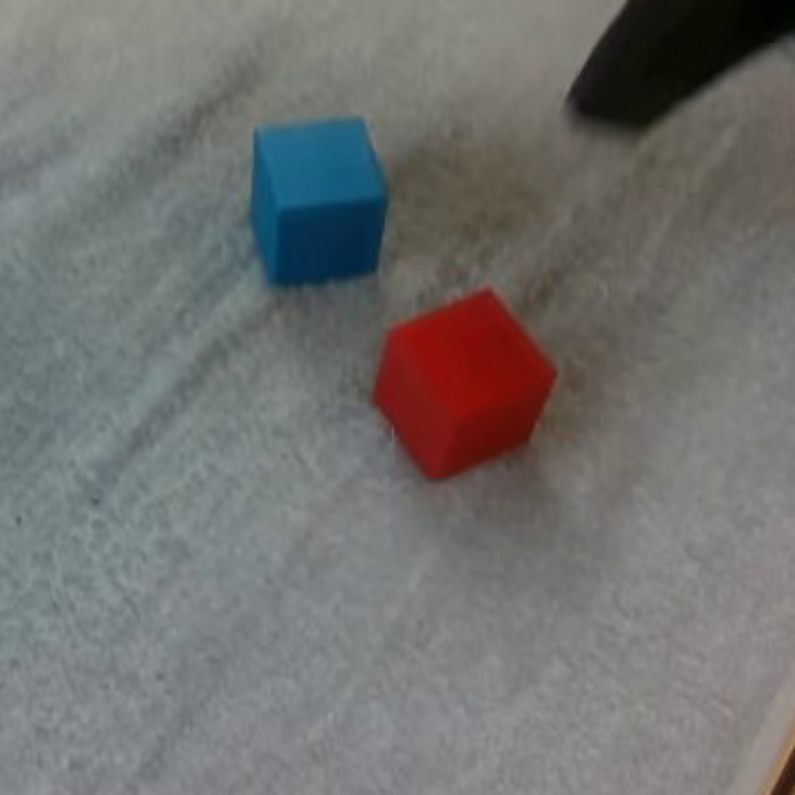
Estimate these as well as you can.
### In this frame rotated by 180 degrees, is the blue cube at x=318, y=191 to the left or right of the red cube at x=463, y=386?
right

### Which direction, right or left from the camera's perspective, does the red cube at x=463, y=386 travel if someone pushes it directly away from the blue cube at x=318, y=191?
right

